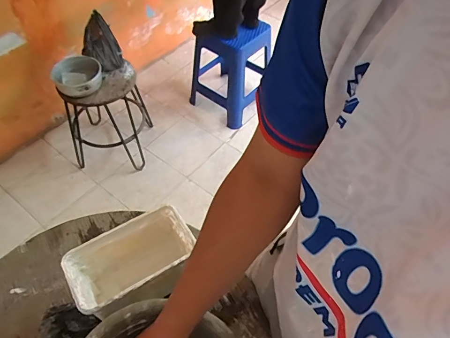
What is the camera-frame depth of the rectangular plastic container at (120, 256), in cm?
62.0
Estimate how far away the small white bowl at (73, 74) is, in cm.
141.8
